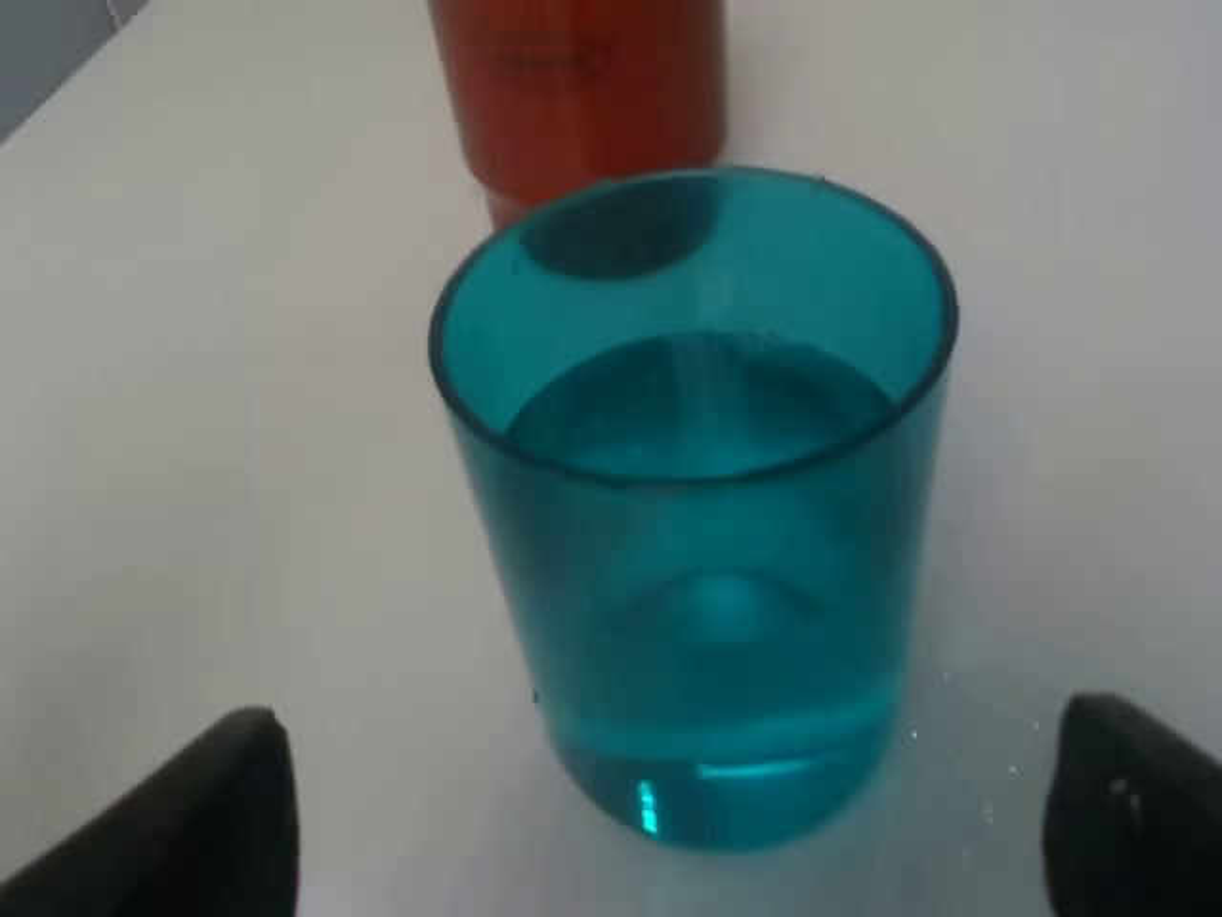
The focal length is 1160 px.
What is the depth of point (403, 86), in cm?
43.9
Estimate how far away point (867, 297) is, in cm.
17.8
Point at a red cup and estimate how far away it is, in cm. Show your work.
Location: (575, 94)
Edge pixels: (455, 113), (724, 109)
Size in the image = √((724 - 455)² + (113 - 109)²) = 269 px
Physical size ≈ 7.3 cm
Depth = focal length · physical size / size in the image = 1160 · 7.3 / 269 = 31.5 cm
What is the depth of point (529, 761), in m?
0.22
